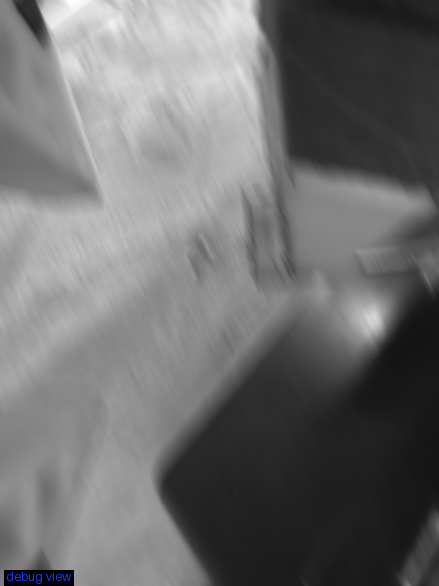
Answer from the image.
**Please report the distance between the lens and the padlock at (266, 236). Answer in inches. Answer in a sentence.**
The camera sees the padlock at (266, 236) at a depth of 4.4 in.

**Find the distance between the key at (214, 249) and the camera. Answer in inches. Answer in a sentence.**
The distance from the camera to the key at (214, 249) is 5.0 in.

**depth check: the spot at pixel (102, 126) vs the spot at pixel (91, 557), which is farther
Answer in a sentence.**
Between the spot at pixel (102, 126) and the spot at pixel (91, 557), the more distant from the lens is the spot at pixel (102, 126).

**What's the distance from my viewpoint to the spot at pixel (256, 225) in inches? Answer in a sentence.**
Relative to the camera, the spot at pixel (256, 225) sits at a depth of 4.4 in.

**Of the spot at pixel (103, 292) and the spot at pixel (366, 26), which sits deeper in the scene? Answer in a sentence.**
Looking at the spot at pixel (103, 292) and the spot at pixel (366, 26), the one further back is the spot at pixel (103, 292).

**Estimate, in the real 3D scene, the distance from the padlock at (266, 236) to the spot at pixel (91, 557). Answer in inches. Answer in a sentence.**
A string stretched from the padlock at (266, 236) to the spot at pixel (91, 557) would measure 6.4 in.

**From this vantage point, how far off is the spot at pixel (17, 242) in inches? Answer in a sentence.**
The camera sees the spot at pixel (17, 242) at a depth of 6.5 in.

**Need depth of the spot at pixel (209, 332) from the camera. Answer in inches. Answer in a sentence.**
In this image, the depth of the spot at pixel (209, 332) is roughly 7.5 in.

